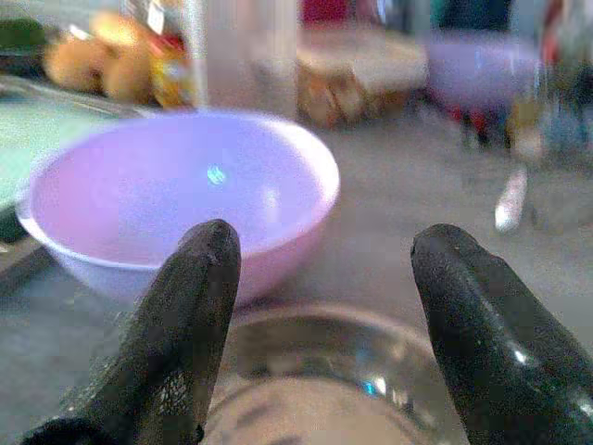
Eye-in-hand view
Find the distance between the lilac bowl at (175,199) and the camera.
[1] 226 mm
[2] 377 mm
1
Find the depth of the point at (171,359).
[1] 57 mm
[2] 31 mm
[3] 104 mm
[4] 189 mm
1
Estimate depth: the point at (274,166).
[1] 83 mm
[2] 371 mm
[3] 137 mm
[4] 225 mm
4
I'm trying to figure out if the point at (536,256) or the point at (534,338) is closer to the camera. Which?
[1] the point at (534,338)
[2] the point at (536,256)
1
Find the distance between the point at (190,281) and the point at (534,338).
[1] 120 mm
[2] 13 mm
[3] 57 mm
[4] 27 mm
3
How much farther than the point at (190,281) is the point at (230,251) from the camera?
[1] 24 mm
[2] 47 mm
1
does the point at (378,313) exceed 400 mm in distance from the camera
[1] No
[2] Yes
1
